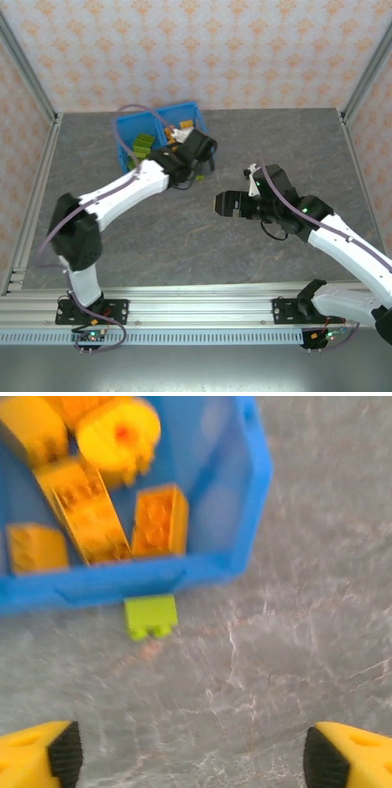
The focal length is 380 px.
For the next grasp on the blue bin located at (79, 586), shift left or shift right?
Relative to the end effector, the blue bin located at (79, 586) falls on the left.
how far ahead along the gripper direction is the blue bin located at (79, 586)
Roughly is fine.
The fingertips would come level with the blue bin located at (79, 586) after a forward move of 12 cm.
